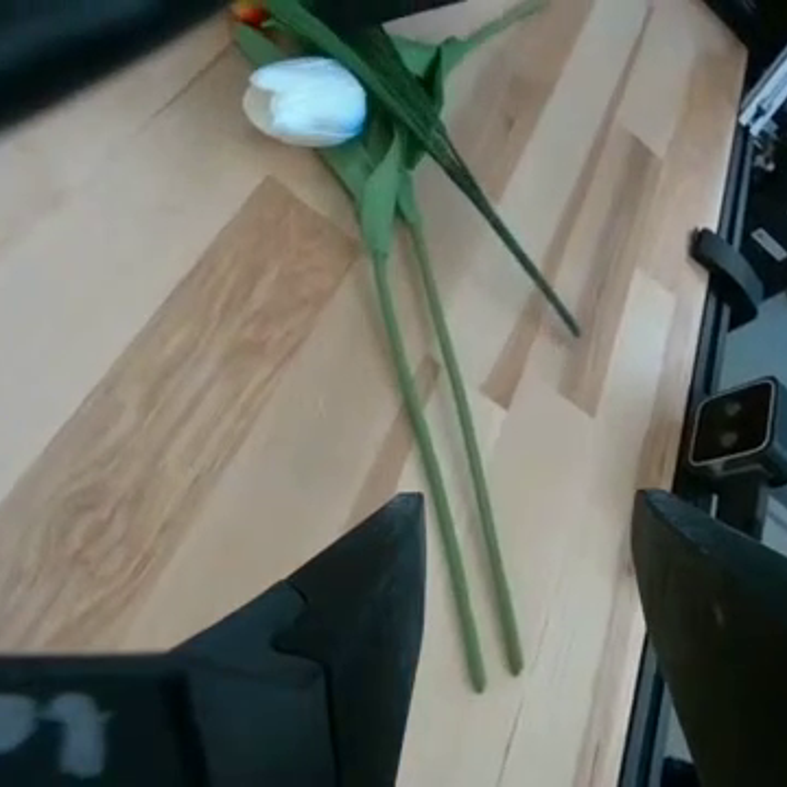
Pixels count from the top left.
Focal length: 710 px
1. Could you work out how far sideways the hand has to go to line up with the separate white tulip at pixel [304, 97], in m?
Left 0.073 m
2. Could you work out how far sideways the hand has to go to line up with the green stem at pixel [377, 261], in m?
Left 0.050 m
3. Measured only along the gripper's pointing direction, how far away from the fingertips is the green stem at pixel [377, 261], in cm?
~19.6 cm
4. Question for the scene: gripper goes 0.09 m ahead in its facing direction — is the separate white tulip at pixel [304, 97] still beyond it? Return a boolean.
True
